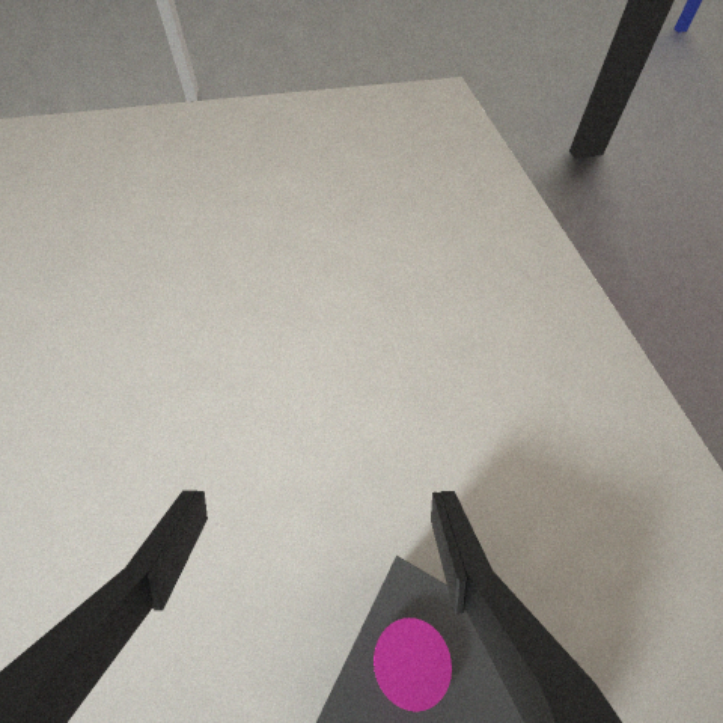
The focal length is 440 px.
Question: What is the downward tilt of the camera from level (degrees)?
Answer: Approx. 54 deg

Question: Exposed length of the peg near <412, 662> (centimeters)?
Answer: Approx. 0.7 centimetres

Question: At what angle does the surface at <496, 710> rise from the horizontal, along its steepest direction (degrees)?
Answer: Approx. 0 deg

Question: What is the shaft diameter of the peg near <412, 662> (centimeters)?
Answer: Approx. 4.1 centimetres

